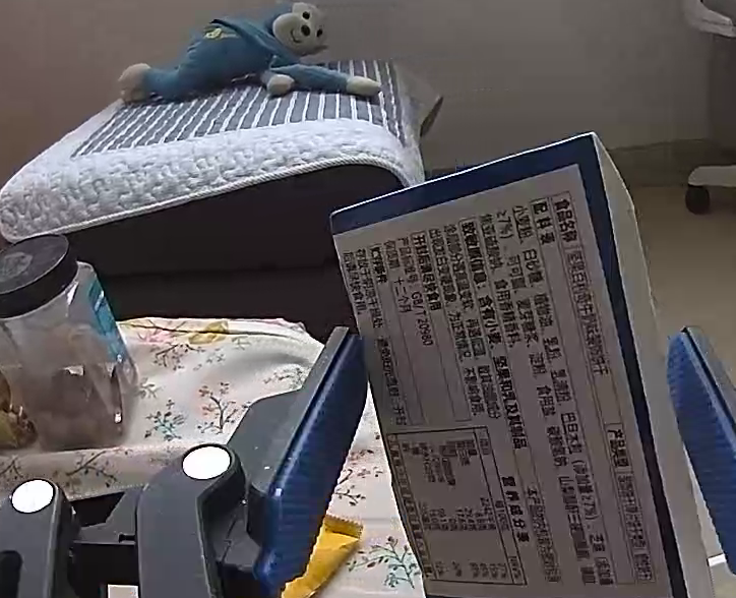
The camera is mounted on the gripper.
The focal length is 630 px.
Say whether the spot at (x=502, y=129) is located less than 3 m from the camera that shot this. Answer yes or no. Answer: yes
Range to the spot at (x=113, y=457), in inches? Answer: 18.2 in
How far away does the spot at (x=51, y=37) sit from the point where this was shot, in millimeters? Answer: 1167 mm
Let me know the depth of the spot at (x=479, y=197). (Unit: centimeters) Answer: 10.5 cm
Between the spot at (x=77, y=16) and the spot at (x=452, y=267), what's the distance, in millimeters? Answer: 1351 mm
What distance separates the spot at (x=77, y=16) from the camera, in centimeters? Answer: 114.8 cm
